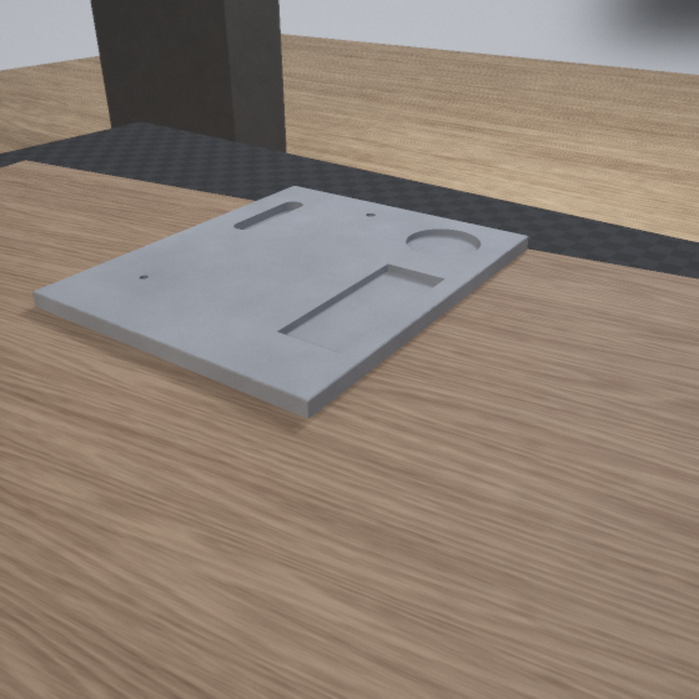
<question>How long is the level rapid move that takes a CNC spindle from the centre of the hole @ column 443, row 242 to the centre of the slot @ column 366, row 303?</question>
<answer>3.4 inches</answer>
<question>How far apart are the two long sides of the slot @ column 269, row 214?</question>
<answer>0.5 inches</answer>
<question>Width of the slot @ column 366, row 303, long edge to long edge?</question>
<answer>1.3 inches</answer>
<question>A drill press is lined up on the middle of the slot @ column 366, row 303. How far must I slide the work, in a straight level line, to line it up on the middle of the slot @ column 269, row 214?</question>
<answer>5.2 inches</answer>
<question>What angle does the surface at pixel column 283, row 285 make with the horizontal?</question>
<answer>0°</answer>
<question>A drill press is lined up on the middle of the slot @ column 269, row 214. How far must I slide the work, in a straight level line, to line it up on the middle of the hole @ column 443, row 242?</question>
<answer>4.3 inches</answer>
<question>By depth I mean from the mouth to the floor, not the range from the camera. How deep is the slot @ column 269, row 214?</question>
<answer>0.2 inches</answer>
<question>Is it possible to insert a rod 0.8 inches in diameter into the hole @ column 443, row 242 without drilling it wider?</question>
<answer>yes</answer>
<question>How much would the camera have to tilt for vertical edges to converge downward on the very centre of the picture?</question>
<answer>60°</answer>
